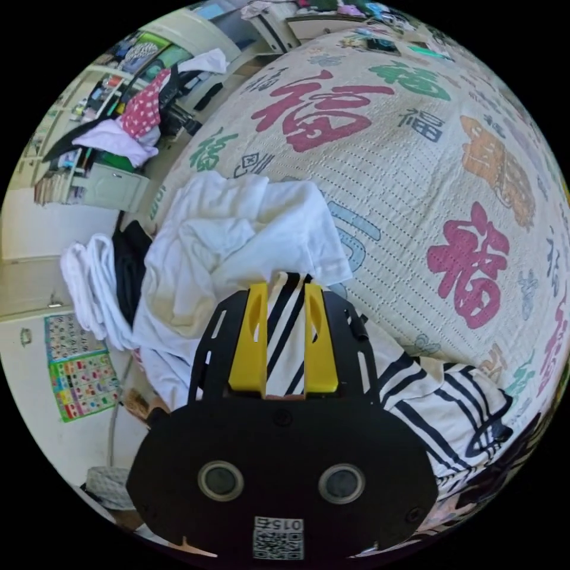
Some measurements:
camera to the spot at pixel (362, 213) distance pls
5.6 inches
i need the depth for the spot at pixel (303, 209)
5.4 inches
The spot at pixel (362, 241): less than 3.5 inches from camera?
no
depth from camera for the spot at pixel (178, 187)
9.7 inches
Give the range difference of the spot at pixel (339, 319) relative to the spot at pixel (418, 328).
-1.7 inches
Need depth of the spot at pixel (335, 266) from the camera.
6.1 inches
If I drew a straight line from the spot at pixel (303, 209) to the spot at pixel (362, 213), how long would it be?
2.3 inches
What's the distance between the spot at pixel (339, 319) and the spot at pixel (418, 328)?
4.3 inches
